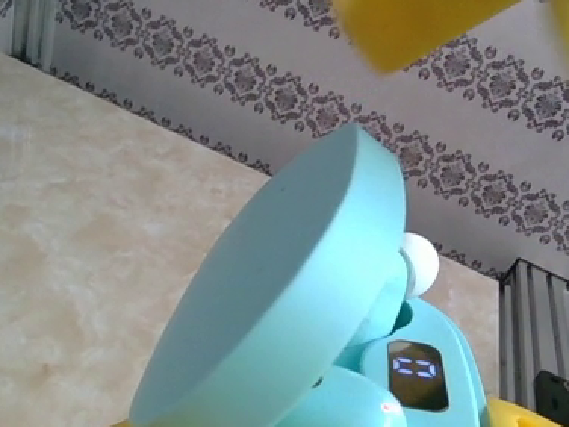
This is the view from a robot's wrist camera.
<question>Tell me whether pixel column 323, row 15 is closer to the camera than pixel column 8, row 203. Answer in JSON.</question>
<answer>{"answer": false}</answer>
<question>Tell me whether pixel column 229, row 421 is closer to the camera than pixel column 415, row 344. Answer in JSON.</question>
<answer>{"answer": true}</answer>
<question>Tell me whether pixel column 363, row 314 is closer to the camera than pixel column 404, row 85. Answer in JSON.</question>
<answer>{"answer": true}</answer>
<question>what is distance of pixel column 356, row 324 to the camera
(in millimeters) Answer in JSON.</question>
<answer>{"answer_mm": 63}</answer>
<question>Any idea how far pixel column 8, row 203 is from pixel column 229, row 421 (millimeters)? Answer in JSON.</question>
<answer>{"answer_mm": 565}</answer>
